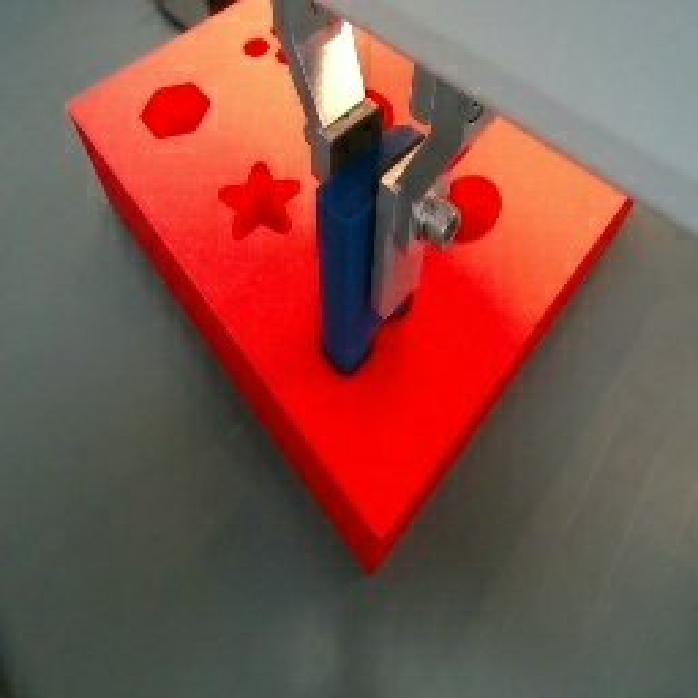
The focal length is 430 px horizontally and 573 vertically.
how far apart point (653,295) and point (404,325)
Measure in millimetres. -> 172 millimetres
please estimate depth for point (214,672)
Measure in millimetres. -> 166 millimetres
What's the straight distance from point (214,672) over to point (61,222), in millimetres? -> 214 millimetres
